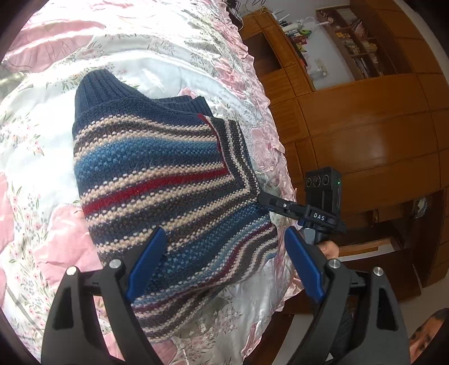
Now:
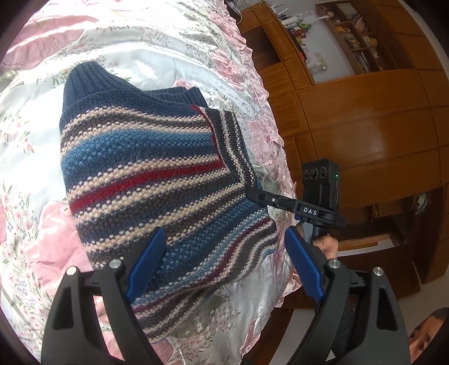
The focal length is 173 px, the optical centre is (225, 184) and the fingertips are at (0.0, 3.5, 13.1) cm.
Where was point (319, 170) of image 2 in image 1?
[322, 178]
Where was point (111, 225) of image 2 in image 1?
[125, 227]
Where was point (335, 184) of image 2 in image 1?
[337, 190]
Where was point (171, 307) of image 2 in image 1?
[178, 307]
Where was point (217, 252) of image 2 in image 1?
[222, 254]
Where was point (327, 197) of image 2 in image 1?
[329, 203]
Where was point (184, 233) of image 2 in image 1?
[193, 235]
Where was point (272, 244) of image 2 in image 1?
[273, 248]
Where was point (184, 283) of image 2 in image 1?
[192, 282]
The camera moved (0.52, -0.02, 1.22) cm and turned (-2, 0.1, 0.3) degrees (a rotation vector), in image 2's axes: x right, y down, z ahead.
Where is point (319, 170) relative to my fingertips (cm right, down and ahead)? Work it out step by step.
In image 1: (322, 178)
Lens distortion: too large to triangulate
Depth: about 26.7 cm
Right of the camera: about 16.2 cm
Down from the camera: about -2.4 cm
Offset = (right, down, depth) - fingertips = (16.2, -2.4, 26.7) - (0.0, 3.5, 13.1) = (16.2, -5.9, 13.6) cm
Between the fingers? no
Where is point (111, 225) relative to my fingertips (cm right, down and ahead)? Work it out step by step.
In image 1: (125, 227)
Lens distortion: too large to triangulate
Depth: about 9.8 cm
Right of the camera: about -7.9 cm
Down from the camera: about 2.8 cm
Offset = (right, down, depth) - fingertips = (-7.9, 2.8, 9.8) - (0.0, 3.5, 13.1) = (-7.9, -0.7, -3.3) cm
Between the fingers? no
